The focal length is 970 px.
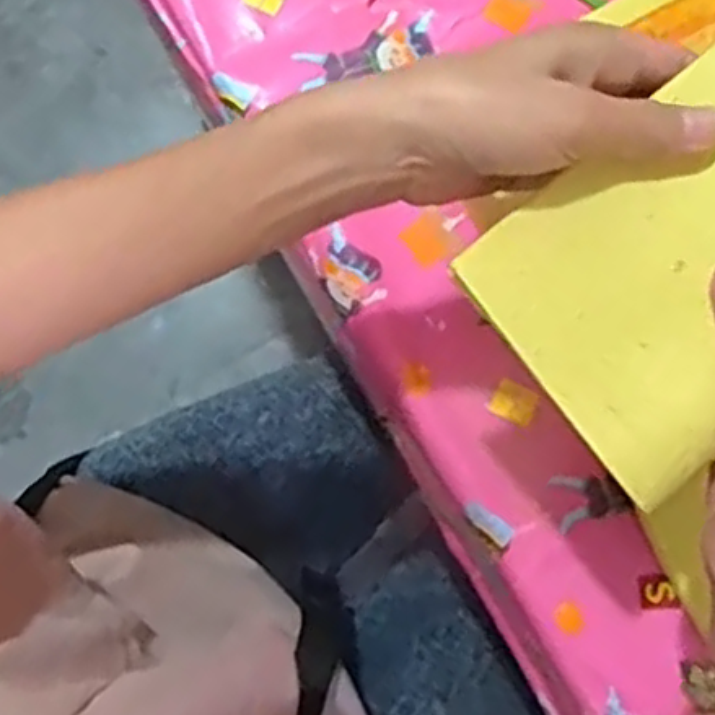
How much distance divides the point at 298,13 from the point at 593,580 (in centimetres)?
31.7

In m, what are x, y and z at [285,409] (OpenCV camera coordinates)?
(-0.049, 0.032, 0.671)

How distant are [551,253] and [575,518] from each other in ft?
0.610

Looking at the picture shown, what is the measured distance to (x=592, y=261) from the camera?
1.117 feet

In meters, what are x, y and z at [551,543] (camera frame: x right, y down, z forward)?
(0.091, 0.084, 0.484)

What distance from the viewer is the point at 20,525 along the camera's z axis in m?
0.410

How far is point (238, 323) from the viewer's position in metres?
1.254

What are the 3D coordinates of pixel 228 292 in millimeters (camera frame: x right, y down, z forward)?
(-167, -87, 1253)

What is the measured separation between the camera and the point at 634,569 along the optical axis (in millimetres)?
485

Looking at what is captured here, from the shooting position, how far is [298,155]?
318 millimetres

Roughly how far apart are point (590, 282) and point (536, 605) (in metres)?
0.195

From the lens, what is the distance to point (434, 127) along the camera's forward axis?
1.012ft

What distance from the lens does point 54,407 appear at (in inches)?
48.74

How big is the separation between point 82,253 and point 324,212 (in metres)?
0.088

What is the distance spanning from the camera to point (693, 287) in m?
0.341

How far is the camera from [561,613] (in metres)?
0.472

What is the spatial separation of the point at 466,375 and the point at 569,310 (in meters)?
0.150
